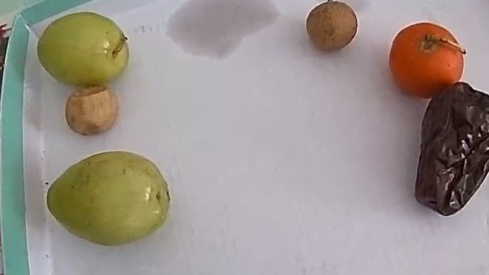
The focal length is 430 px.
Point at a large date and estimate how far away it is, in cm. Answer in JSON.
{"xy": [458, 148], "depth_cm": 15.4}
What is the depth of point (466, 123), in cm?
15.1
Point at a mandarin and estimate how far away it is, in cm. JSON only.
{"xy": [427, 59], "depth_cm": 16.9}
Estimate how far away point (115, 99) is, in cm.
20.7
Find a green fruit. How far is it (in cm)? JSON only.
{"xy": [84, 49], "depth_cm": 19.8}
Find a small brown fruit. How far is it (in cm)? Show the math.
Position in the image: (90, 110)
Opposite edges: (65, 110), (119, 110)
Apparent size = 119 - 65 = 54 px
True size ≈ 2.6 cm
Depth = focal length × true size / apparent size = 430 × 2.6 / 54 = 20.7 cm
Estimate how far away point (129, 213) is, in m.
0.162
